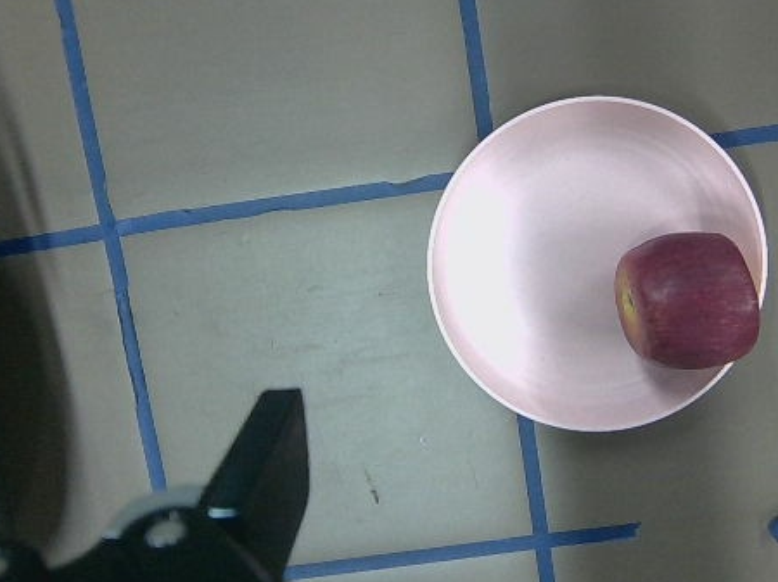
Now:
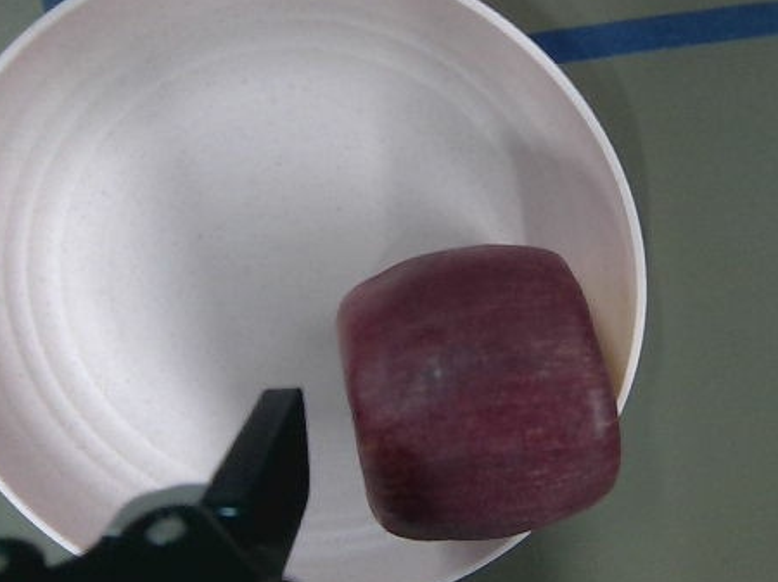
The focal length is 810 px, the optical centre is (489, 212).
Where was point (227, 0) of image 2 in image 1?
[568, 122]
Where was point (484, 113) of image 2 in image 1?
[683, 173]
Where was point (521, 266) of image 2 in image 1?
[709, 238]
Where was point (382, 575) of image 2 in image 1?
[629, 413]
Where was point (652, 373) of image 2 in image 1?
[770, 313]
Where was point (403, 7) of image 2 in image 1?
[648, 124]
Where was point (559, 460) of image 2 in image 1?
[733, 316]
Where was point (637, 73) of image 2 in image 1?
[757, 153]
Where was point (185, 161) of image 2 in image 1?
[538, 197]
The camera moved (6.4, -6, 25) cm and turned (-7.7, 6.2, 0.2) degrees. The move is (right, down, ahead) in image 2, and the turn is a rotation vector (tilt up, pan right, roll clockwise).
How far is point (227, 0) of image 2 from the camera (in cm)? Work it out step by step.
In image 1: (568, 122)
Lens distortion: small
Without the rotation = (568, 122) rotated by (7.7, -6.2, -0.2) degrees = (480, 10)
Disparity in x = 480 - 227 = 253 px
Pixels from centre = 480 - 489 = -9 px
Depth = (focal length × move right - pixels from centre × move ahead) / disparity = (810 × 6.4 - (-9) × 25) / 253 = (5184 - (-225)) / 253 = 5409 / 253 = 21.4 cm
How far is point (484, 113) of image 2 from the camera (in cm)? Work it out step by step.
In image 1: (683, 173)
Lens distortion: small
Without the rotation = (683, 173) rotated by (7.7, -6.2, -0.2) degrees = (594, 64)
Disparity in x = 594 - 484 = 110 px
Pixels from centre = 594 - 489 = 105 px
Depth = (focal length × move right - pixels from centre × move ahead) / disparity = (810 × 6.4 - 105 × 25) / 110 = (5184 - 2625) / 110 = 2559 / 110 = 23.3 cm
